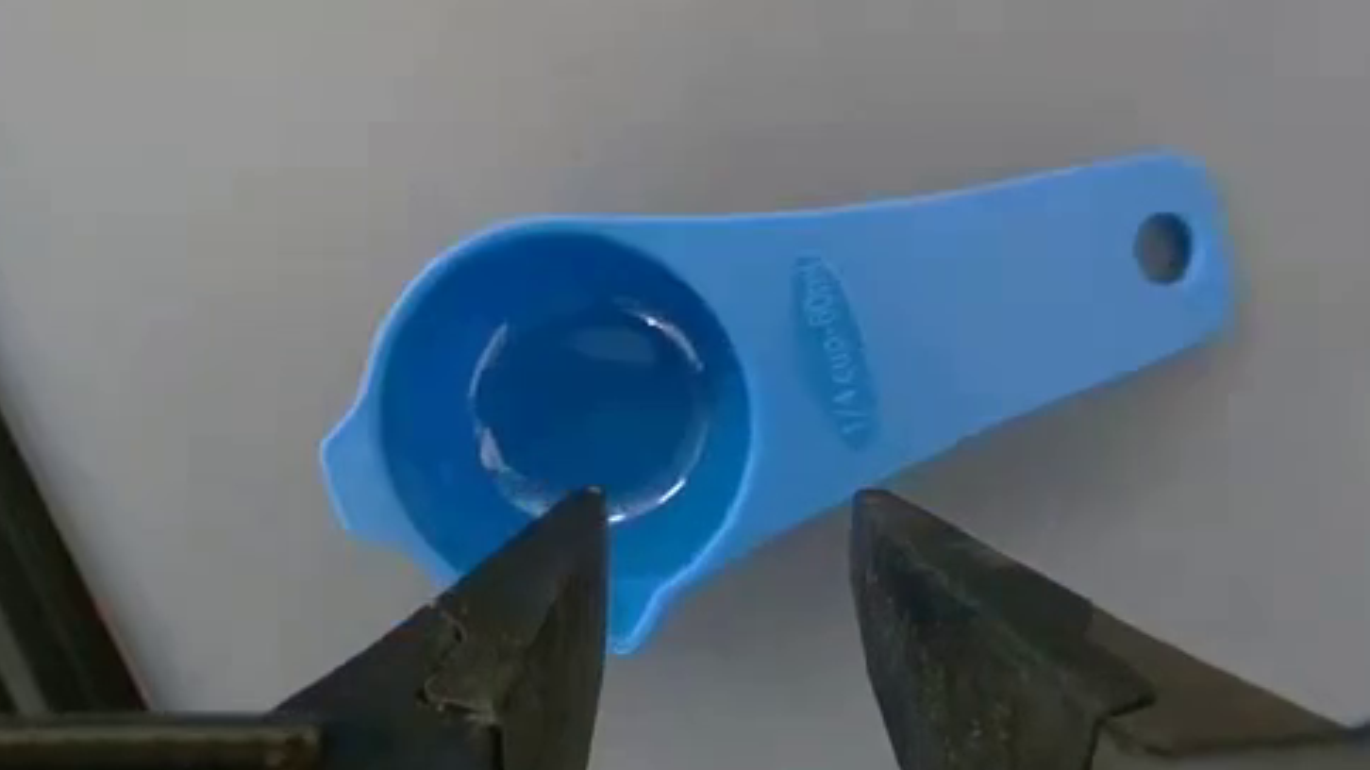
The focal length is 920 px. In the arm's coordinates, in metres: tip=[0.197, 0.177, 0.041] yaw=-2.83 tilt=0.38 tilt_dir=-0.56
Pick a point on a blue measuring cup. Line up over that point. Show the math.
Blue measuring cup: pixel (584, 403)
Spot straight below the gripper: (757, 494)
Error right in the picture ~ -0.029 m
Error up in the picture ~ 0.011 m
Picture right, in the arm's axes = (cos(yaw), sin(yaw)) = (cos(-2.83), sin(-2.83)) = (-0.952, -0.307)
Picture up, in the arm's axes = (-sin(yaw), cos(yaw)) = (0.307, -0.952)
Move = error right * picture right + error up * picture up = -0.029 * (-0.952, -0.307) + 0.011 * (0.307, -0.952) = (0.031, -0.002) m
Target = tip + move = (0.197, 0.177) + (0.031, -0.002) = (0.228, 0.175) m
Distance to move = sqrt(0.031**2 + (-0.002)**2) = 0.031 m
Already lined up (within 0.02 m)? 0.031 >= 0.02, so no
